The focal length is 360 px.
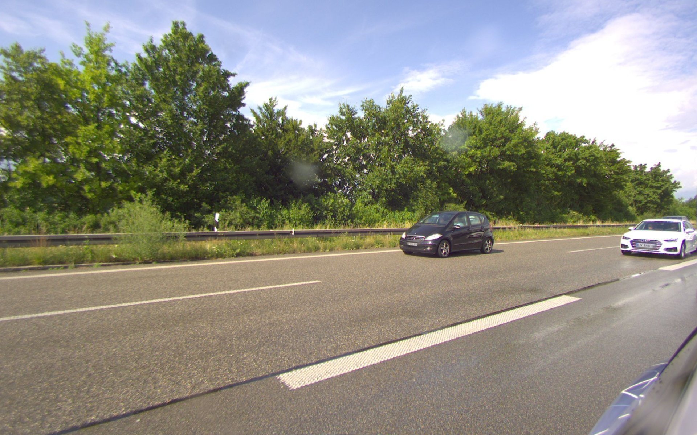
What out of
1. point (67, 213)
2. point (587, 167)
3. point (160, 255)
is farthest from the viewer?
point (587, 167)

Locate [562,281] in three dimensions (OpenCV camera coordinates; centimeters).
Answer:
(475, 143, 785)

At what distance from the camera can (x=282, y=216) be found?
1708cm

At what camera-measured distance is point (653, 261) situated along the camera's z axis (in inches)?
454

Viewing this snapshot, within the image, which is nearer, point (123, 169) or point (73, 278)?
point (73, 278)

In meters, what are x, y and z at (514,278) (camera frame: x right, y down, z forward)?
(3.89, 1.43, 8.19)

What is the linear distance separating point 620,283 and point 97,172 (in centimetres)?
1707

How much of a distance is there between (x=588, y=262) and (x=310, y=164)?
13.8m

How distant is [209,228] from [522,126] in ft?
75.7

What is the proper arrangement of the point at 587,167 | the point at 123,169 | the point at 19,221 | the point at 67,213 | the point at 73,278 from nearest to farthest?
the point at 73,278 → the point at 19,221 → the point at 67,213 → the point at 123,169 → the point at 587,167

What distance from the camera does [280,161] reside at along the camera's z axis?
778 inches

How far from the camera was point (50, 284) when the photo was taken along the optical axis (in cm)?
689

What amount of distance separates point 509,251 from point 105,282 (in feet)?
42.3

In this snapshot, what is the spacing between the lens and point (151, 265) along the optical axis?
9384 mm

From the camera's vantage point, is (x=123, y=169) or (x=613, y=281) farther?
(x=123, y=169)

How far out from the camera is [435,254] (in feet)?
40.8

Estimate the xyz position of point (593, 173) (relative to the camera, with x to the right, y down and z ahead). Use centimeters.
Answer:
(2578, -401, 3724)

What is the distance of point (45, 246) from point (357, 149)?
58.8 feet

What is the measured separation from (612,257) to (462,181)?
15924 millimetres

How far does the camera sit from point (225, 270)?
866 cm

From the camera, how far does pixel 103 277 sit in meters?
7.73

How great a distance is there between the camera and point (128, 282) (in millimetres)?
7108

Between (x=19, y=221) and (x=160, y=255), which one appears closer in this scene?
(x=160, y=255)
